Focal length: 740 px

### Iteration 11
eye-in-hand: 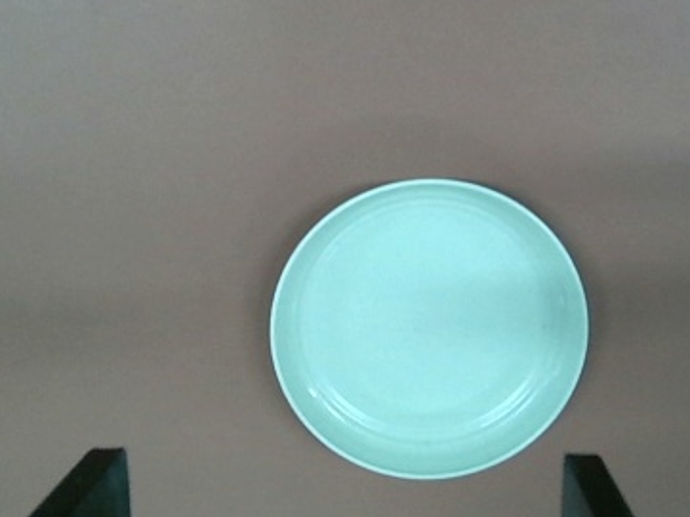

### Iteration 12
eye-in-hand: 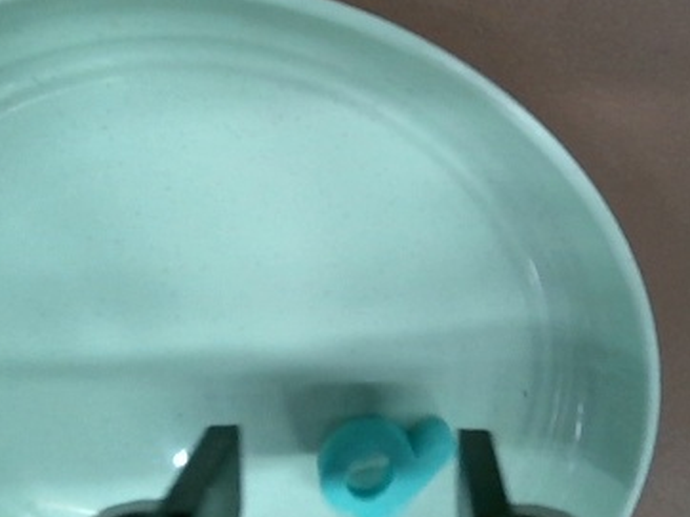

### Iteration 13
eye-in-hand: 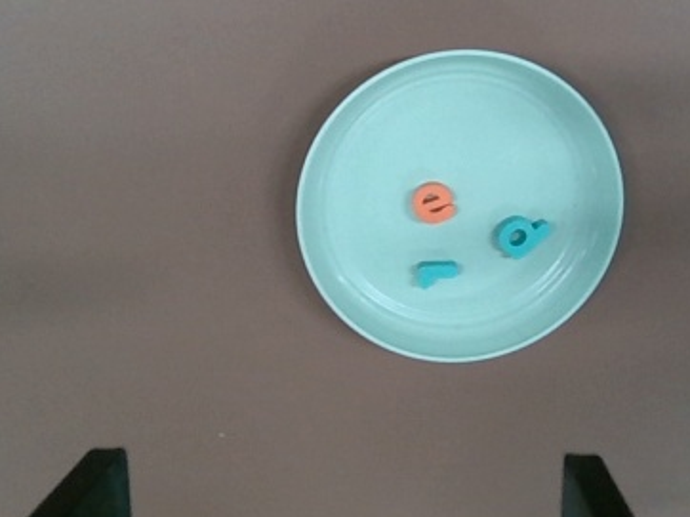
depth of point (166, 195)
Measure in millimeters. 464 mm
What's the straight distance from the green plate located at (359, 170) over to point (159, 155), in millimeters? 122 mm
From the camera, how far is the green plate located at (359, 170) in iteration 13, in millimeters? 451 mm
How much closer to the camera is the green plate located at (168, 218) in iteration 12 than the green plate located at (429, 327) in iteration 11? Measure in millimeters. 326 mm
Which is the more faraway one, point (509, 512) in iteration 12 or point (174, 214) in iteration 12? point (174, 214) in iteration 12
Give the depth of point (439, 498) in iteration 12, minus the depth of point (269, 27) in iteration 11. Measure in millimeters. -248 mm
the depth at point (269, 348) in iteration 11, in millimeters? 496 mm
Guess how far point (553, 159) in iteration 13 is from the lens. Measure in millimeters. 446 mm
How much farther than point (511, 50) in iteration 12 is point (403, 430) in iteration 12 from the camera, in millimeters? 39 mm
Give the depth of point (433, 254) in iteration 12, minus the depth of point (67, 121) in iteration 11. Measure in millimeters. -300 mm
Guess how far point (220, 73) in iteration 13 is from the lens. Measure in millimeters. 435 mm
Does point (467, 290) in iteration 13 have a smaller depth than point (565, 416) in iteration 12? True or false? false
